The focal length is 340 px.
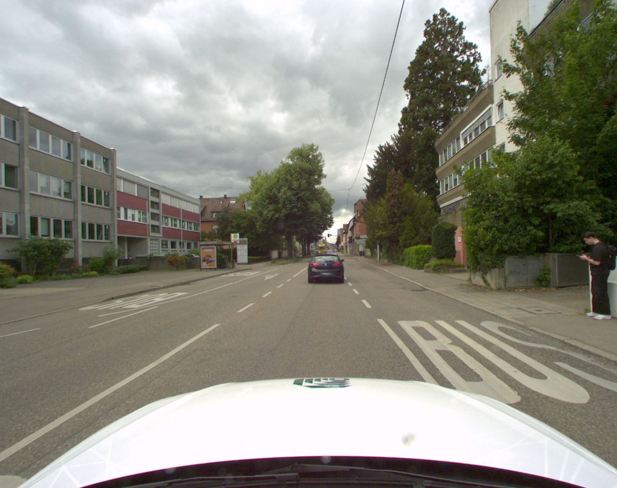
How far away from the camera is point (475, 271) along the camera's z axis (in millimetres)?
13158

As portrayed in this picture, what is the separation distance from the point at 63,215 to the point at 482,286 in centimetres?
3087

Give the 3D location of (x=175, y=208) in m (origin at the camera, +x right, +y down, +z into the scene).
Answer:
(-19.17, -5.03, 50.07)

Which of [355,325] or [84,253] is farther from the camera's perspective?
[84,253]

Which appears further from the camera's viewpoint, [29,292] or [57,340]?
[29,292]

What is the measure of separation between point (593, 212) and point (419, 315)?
23.1 ft

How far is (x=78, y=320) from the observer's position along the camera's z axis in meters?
9.16

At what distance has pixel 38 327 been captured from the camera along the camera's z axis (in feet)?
27.1

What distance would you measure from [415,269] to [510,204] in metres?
13.0

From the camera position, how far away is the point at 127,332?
276 inches

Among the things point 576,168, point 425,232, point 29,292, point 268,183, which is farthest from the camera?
point 268,183

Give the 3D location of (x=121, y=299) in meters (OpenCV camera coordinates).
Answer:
(-7.48, 2.21, 13.94)

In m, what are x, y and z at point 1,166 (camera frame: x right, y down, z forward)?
(-21.29, -5.28, 24.41)

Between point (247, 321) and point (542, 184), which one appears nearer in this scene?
point (247, 321)

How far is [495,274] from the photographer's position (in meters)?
11.6

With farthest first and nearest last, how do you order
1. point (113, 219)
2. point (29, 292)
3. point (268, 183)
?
1. point (268, 183)
2. point (113, 219)
3. point (29, 292)

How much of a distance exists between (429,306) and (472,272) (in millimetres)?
5676

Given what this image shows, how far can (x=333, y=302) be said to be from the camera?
1000cm

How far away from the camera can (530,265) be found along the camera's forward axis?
37.1ft

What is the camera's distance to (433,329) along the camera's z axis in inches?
249

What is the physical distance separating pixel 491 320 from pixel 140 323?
7.76 metres

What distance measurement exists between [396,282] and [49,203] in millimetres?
26917

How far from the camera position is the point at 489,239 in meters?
11.2
